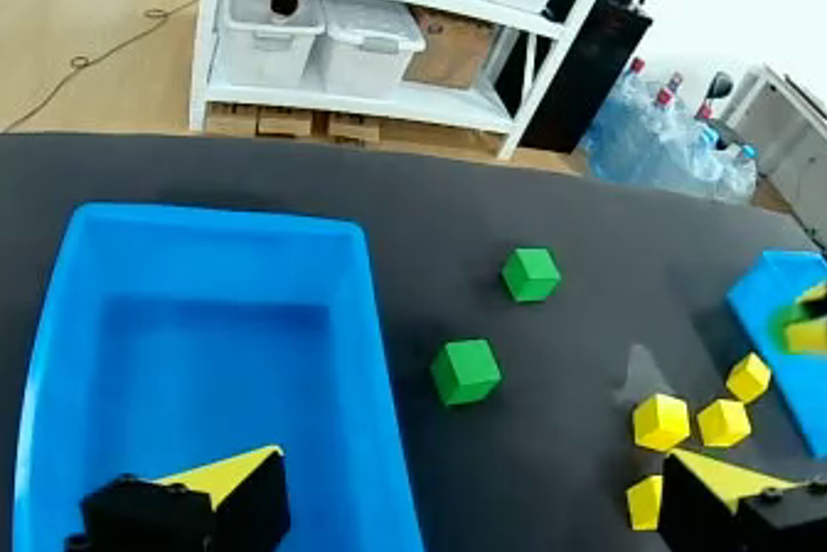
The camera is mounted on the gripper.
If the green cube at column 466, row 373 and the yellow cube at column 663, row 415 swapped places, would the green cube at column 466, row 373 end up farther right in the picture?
yes
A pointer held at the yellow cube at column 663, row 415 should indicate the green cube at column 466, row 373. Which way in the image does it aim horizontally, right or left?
left
